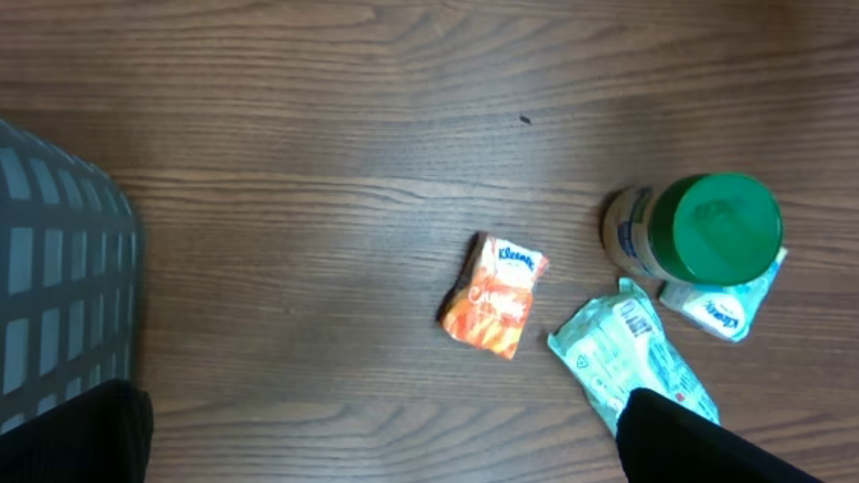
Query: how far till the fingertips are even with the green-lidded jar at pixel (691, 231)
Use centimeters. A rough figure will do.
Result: 18 cm.
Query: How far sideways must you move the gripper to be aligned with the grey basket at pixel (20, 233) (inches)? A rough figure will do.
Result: Left: 6 in.
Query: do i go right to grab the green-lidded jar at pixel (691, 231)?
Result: Yes.
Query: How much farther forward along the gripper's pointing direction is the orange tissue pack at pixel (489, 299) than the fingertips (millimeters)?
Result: 204 mm.
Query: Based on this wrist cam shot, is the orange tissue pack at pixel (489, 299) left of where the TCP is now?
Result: No.
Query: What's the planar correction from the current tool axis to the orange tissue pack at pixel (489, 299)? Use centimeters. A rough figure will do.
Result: Right: 7 cm, down: 11 cm.
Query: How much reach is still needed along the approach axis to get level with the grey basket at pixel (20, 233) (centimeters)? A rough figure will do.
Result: 10 cm.
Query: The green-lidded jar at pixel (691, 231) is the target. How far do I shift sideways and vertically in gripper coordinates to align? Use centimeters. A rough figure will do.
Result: Right: 18 cm, down: 5 cm.
